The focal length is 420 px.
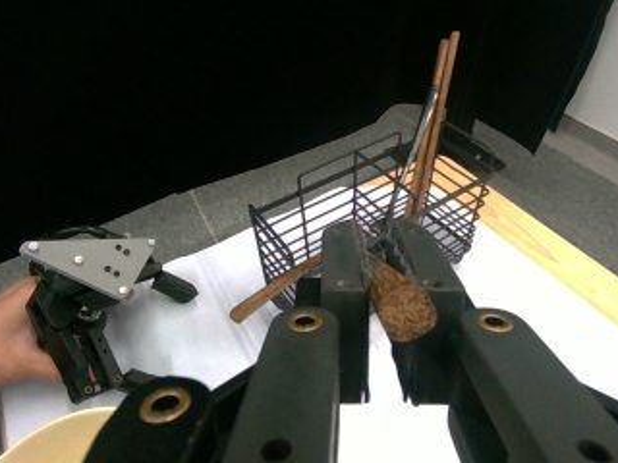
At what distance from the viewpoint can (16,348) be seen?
337mm

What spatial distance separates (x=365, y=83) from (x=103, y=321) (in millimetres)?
1307

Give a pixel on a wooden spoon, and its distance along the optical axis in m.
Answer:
(398, 298), 0.075 m

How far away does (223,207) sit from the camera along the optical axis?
136.2cm

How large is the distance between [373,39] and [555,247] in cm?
109.6

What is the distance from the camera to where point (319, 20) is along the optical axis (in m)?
1.233

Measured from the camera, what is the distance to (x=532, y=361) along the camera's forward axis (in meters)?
0.059

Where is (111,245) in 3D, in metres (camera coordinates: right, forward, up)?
(-0.146, 0.319, -0.011)

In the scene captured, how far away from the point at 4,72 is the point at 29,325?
862 mm

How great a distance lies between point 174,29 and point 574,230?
1.341 meters

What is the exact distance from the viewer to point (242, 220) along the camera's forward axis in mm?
1339

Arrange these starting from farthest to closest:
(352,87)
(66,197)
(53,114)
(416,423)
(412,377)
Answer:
(352,87) → (66,197) → (53,114) → (416,423) → (412,377)

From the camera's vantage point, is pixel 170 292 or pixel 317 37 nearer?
pixel 170 292

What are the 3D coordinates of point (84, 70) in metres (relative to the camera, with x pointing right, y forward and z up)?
(-0.530, 1.021, 0.382)

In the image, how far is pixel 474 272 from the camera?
44.0 cm

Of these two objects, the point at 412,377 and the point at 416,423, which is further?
the point at 416,423

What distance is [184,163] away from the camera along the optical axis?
1304 millimetres

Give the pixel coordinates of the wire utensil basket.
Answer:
(362, 207)

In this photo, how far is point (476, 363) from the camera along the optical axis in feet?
0.208
